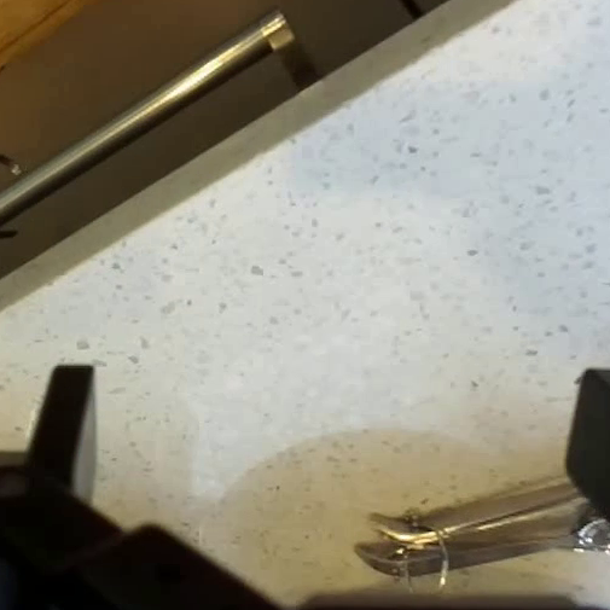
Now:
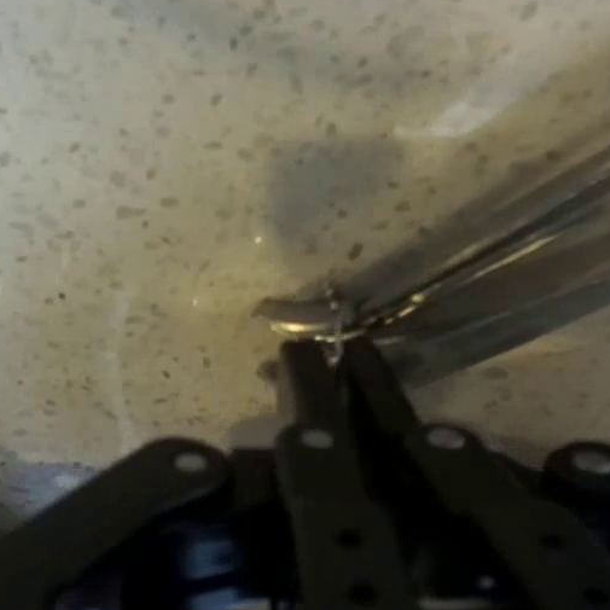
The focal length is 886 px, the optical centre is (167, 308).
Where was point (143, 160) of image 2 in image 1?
[350, 440]
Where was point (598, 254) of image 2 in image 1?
[530, 529]
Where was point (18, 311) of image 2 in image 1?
[252, 489]
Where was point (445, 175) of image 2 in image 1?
[476, 479]
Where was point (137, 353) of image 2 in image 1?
[297, 523]
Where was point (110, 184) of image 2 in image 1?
[330, 446]
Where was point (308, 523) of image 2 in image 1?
on the gripper
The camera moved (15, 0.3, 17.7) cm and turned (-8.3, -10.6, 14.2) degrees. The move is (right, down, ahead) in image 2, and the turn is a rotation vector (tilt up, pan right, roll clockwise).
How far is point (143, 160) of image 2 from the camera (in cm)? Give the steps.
Same point in image 1: (350, 440)
Lens distortion: small
Corrected for the turn = (350, 440) rotated by (8.3, 10.6, -14.2) degrees = (539, 243)
Shift in x = 539 - 143 = 396 px
Pixels from centre = 539 - 167 = 372 px
Depth = (focal length × move right - pixels from centre × move ahead) / shift = (886 × 15 - 372 × 17.7) / 396 = (13290 - 6584.4) / 396 = 6705.6 / 396 = 16.9 cm
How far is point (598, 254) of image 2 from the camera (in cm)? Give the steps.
Same point in image 1: (530, 529)
Lens distortion: small
Corrected for the turn = (530, 529) rotated by (8.3, 10.6, -14.2) degrees = (762, 289)
Shift in x = 762 - 598 = 164 px
Pixels from centre = 762 - 167 = 595 px
Depth = (focal length × move right - pixels from centre × move ahead) / shift = (886 × 15 - 595 × 17.7) / 164 = (13290 - 10531.5) / 164 = 2758.5 / 164 = 16.8 cm
